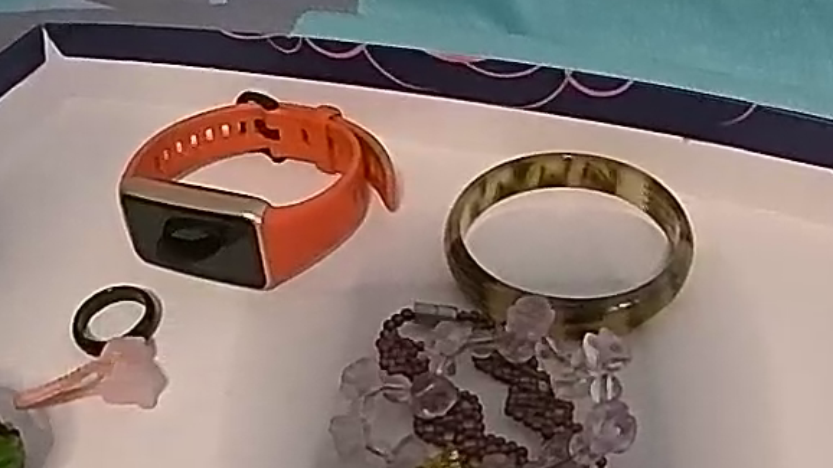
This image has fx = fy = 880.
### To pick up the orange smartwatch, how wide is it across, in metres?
0.070

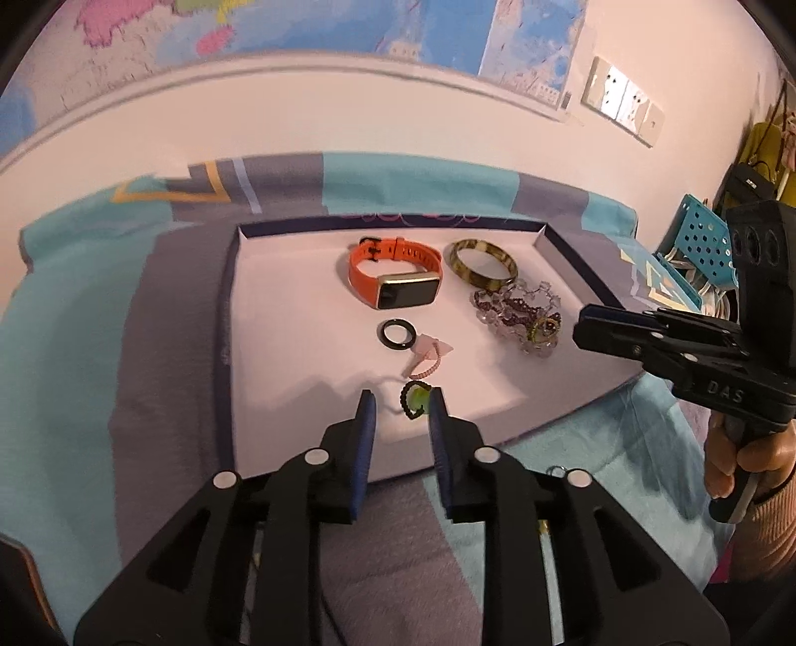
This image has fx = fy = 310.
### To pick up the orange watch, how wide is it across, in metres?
0.062

